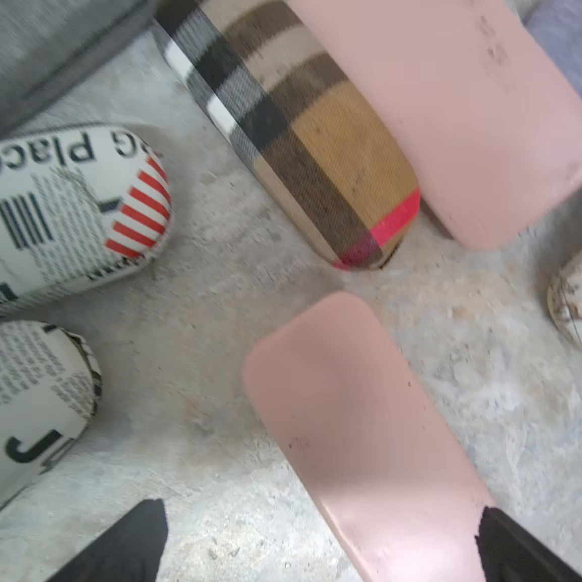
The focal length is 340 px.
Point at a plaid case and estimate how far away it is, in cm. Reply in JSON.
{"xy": [280, 99], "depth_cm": 14.8}
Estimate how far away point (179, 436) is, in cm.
16.4
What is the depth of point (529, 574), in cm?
7.0
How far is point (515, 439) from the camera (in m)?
0.186
